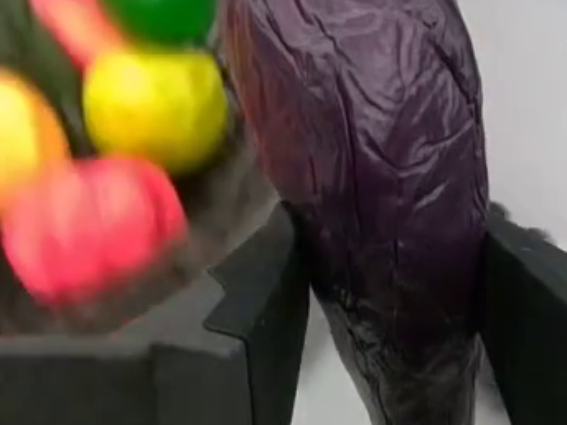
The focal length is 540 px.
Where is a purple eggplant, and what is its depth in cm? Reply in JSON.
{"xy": [366, 124], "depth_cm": 7.9}
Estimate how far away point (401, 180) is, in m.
0.08
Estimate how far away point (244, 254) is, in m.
0.08
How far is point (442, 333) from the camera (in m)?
0.10
